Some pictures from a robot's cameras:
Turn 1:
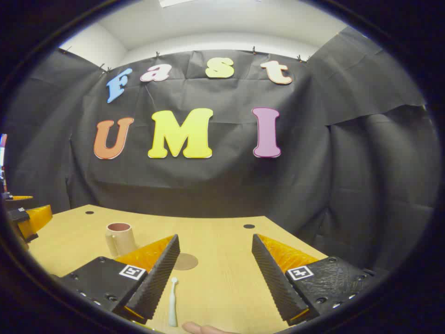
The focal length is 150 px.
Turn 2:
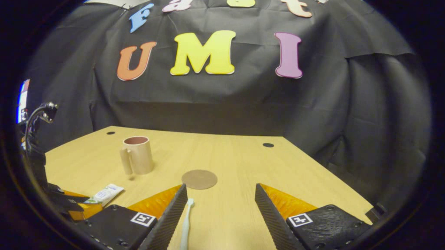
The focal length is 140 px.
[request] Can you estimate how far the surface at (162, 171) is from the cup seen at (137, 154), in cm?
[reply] 9.6cm
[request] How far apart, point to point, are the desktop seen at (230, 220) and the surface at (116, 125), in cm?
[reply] 99.5cm
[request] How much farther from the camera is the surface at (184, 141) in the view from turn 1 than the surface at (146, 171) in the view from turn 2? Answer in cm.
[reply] 45.4cm
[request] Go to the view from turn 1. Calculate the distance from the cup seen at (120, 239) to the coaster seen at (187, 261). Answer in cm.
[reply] 20.6cm
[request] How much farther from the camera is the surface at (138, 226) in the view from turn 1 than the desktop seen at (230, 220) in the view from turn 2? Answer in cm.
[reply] 34.4cm
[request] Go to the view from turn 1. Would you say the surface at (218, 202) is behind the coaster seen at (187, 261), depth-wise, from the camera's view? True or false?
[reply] true
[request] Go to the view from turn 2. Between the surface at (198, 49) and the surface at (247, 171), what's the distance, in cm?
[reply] 75.1cm
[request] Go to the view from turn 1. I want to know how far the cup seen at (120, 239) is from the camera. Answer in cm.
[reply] 28.9cm
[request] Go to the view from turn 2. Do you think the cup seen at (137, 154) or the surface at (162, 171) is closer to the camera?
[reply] the cup seen at (137, 154)
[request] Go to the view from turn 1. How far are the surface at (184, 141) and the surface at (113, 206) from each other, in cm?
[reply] 64.7cm
